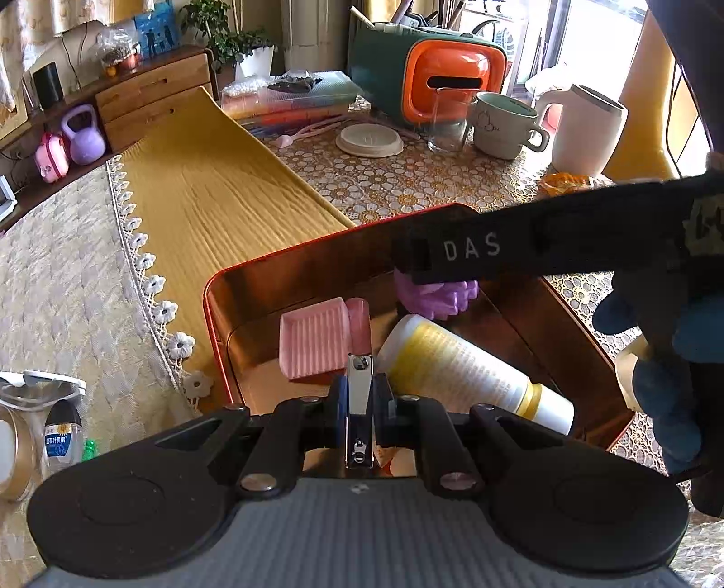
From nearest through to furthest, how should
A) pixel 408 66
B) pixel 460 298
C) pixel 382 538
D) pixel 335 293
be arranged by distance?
pixel 382 538 < pixel 460 298 < pixel 335 293 < pixel 408 66

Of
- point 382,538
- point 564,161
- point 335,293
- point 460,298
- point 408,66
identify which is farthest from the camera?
point 564,161

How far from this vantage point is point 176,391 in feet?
0.636

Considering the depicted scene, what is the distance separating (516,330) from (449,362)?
94 millimetres

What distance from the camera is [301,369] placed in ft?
0.632

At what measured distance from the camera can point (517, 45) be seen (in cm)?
152.9

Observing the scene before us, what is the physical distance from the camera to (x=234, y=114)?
14.66 inches

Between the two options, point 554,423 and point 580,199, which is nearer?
point 580,199

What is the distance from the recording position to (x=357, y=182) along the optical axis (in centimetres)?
34.6

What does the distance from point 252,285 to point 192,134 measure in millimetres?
325

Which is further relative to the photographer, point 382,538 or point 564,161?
point 564,161

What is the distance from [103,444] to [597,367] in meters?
0.314

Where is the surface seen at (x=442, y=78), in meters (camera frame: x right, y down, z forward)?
(0.110, -0.291, 0.364)

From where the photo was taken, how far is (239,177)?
1.117ft

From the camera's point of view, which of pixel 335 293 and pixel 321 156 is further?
pixel 321 156

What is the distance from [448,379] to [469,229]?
0.092m

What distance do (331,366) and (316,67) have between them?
162.2 centimetres

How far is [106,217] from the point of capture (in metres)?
0.301

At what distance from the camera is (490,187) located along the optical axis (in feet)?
1.168

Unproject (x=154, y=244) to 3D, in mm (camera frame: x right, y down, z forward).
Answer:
(-193, -54, 276)

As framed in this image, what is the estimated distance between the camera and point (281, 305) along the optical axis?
0.727ft

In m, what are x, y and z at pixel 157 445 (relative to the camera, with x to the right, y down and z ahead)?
(-0.048, 0.034, 0.065)

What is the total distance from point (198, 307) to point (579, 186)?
17.26 inches
